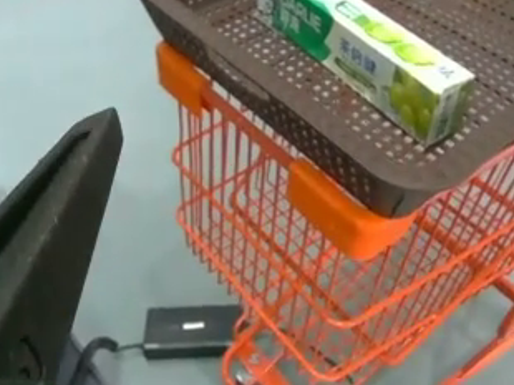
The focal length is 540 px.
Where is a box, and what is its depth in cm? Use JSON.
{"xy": [407, 78], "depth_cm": 39.6}
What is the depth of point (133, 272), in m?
1.231
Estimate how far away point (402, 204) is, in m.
0.343
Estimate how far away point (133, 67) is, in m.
1.741
